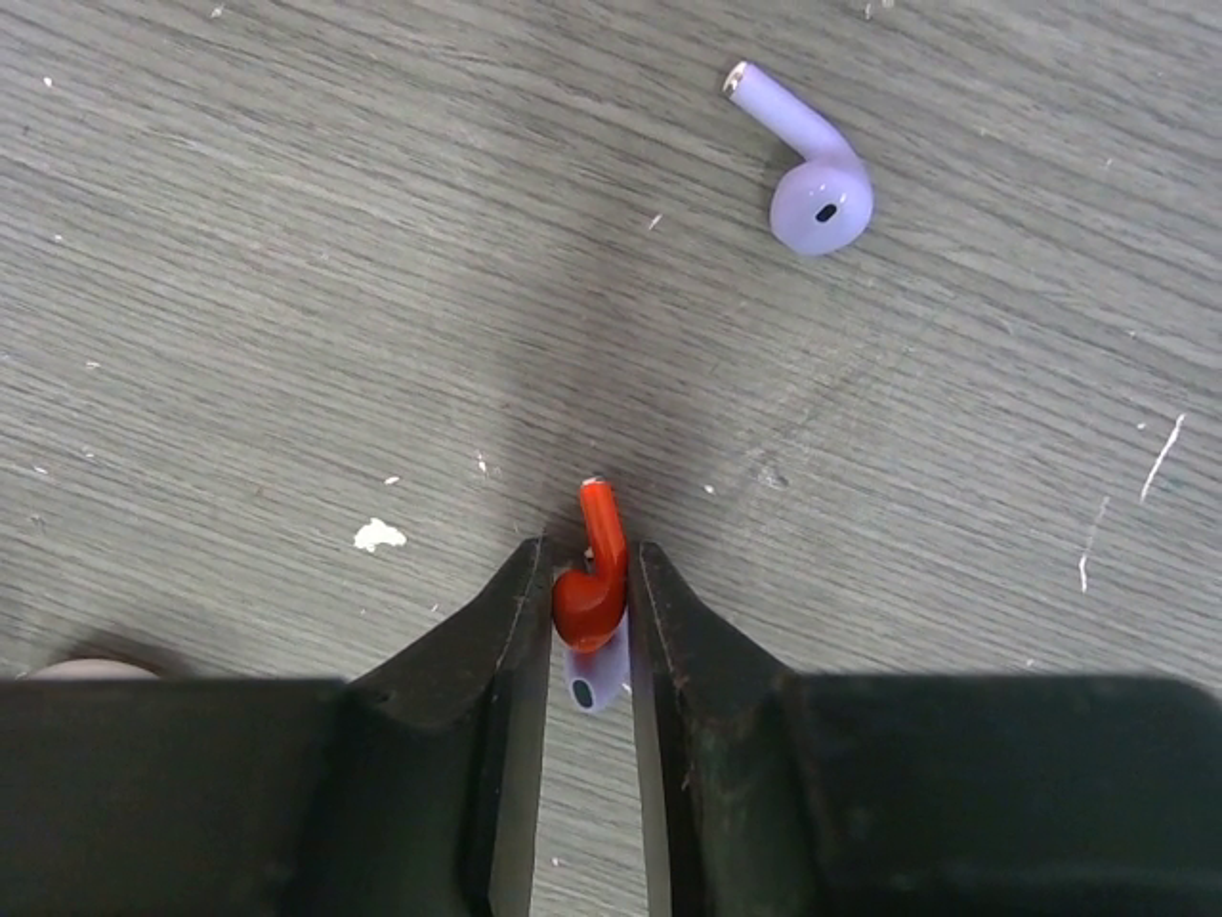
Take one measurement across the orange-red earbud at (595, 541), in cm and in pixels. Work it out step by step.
Real span: about 3.3 cm
Edge pixels: (582, 652), (603, 481)
Apparent span = sqrt((603 - 582)^2 + (652 - 481)^2) = 172 px
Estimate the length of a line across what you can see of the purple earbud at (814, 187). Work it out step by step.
Real span: about 2.7 cm
Edge pixels: (778, 84), (835, 248)
Apparent span = sqrt((835 - 778)^2 + (248 - 84)^2) = 174 px
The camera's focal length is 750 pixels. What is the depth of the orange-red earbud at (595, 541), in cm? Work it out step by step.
Depth = focal length * real span / apparent span = 750 * 3.3 / 172 = 14.4 cm
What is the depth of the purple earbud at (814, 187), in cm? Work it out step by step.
Depth = focal length * real span / apparent span = 750 * 2.7 / 174 = 11.6 cm
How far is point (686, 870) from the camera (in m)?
0.07
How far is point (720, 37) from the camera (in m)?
0.12
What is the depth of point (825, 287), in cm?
13.3
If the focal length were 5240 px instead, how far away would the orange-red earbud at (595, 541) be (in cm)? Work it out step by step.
Depth = focal length * real span / apparent span = 5240 * 3.3 / 172 = 100.5 cm
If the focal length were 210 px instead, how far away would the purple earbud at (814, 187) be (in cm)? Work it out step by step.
Depth = focal length * real span / apparent span = 210 * 2.7 / 174 = 3.3 cm
